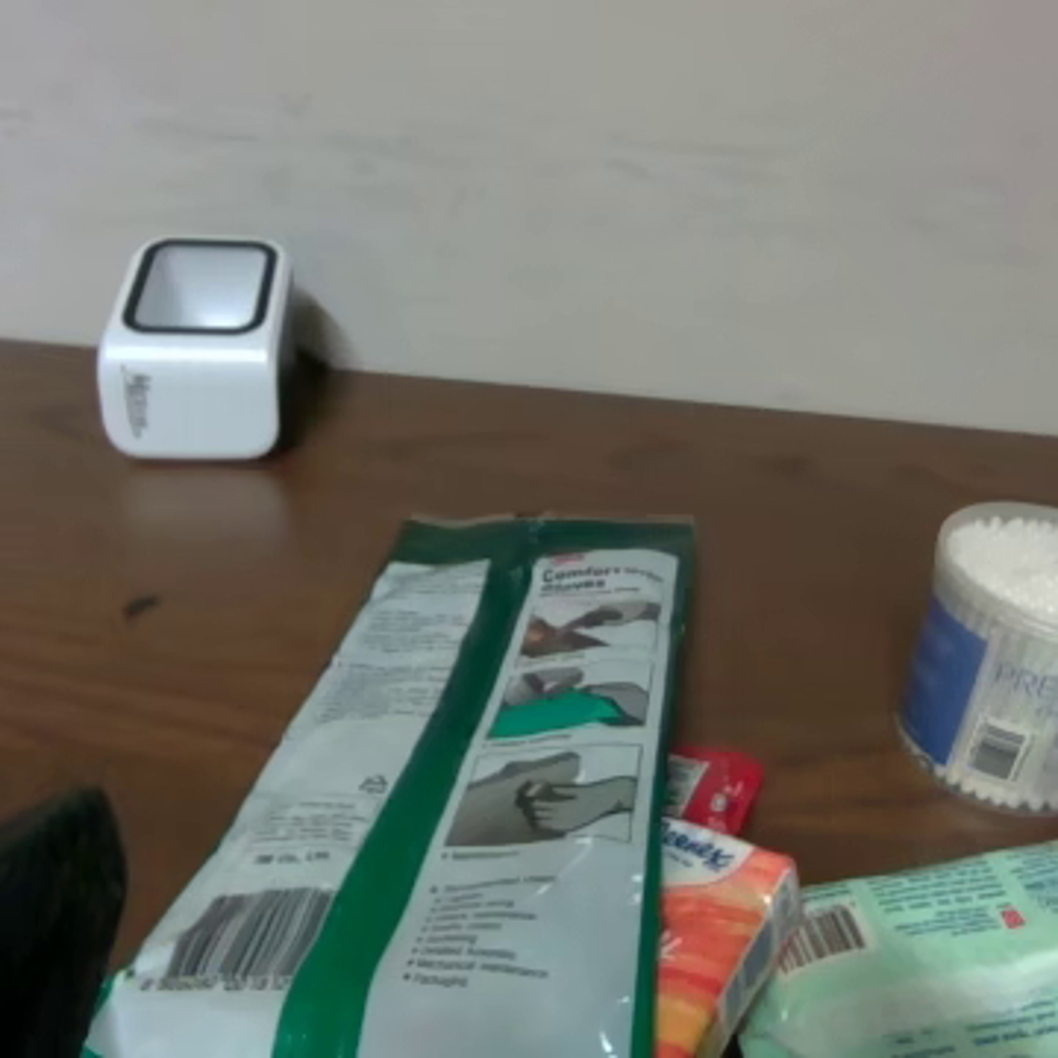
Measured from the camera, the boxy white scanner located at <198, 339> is 47.8 centimeters away.
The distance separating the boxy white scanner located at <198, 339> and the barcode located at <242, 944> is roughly 33.8 centimeters.
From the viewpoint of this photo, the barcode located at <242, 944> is 22.5 centimeters away.
